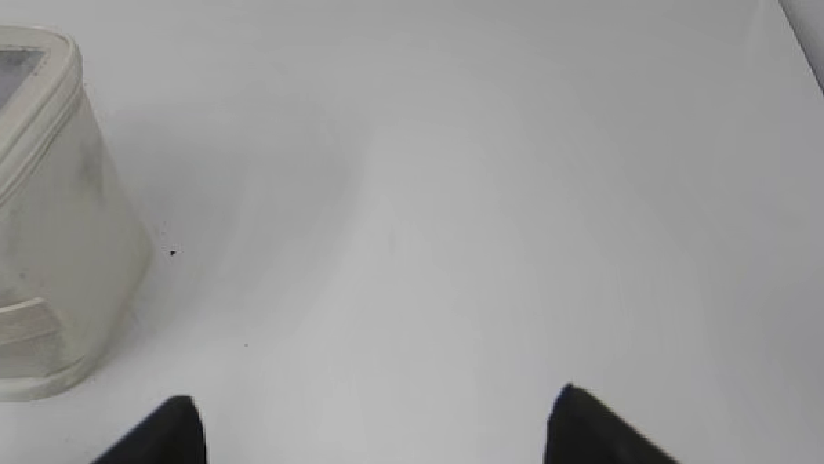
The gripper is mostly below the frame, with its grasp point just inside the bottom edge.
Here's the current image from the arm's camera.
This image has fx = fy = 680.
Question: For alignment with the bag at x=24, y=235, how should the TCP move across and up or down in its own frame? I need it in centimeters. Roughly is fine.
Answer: 15 cm to the left and 2 cm down

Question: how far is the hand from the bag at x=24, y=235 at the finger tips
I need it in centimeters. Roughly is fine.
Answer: 24 cm

